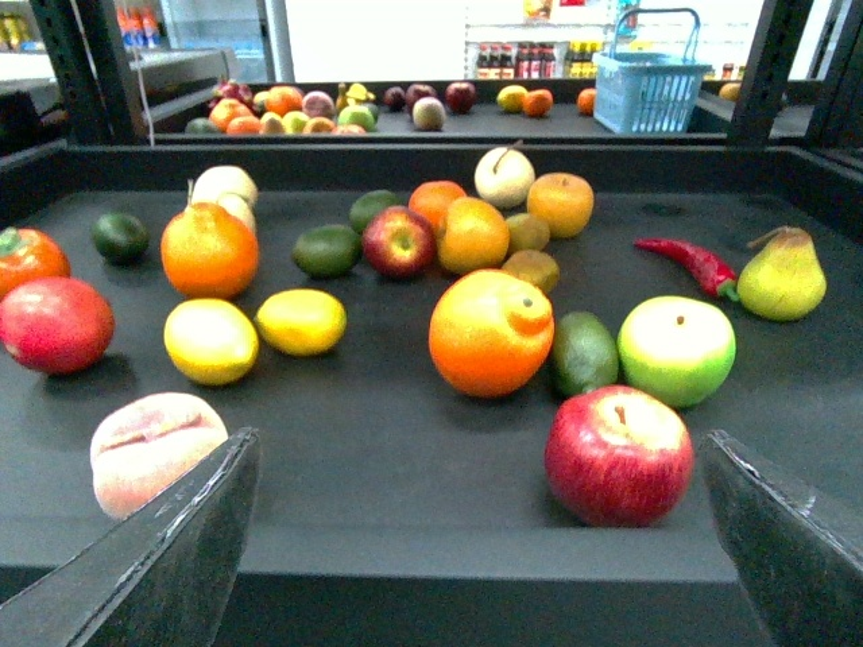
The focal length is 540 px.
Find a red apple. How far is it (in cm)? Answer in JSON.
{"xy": [619, 454], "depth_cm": 28.3}
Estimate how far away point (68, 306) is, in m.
0.434
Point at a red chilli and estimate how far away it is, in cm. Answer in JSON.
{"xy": [688, 263], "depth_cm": 62.8}
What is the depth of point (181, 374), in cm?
45.6
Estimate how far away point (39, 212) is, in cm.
82.0
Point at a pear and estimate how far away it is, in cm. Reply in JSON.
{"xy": [781, 276], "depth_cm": 51.6}
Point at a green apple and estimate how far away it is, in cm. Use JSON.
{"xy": [674, 348], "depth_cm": 38.9}
